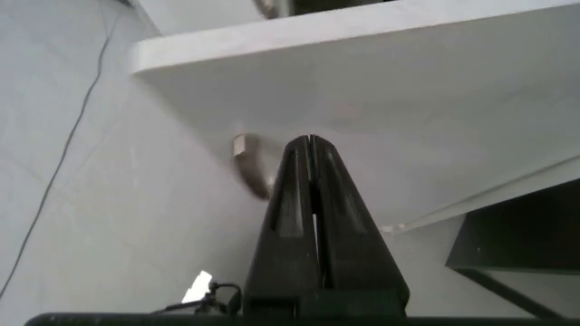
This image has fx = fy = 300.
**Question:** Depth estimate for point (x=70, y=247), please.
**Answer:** 94.3 centimeters.

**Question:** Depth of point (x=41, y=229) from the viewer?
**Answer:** 98.0 centimeters.

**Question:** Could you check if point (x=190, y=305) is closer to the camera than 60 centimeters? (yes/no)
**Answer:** No.

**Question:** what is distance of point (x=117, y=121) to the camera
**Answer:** 109.8 centimeters.

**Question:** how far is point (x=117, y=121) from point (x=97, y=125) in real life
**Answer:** 8.2 centimeters.

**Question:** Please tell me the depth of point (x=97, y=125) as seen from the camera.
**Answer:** 110.6 centimeters.

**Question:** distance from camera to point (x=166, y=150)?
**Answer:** 101.7 centimeters.

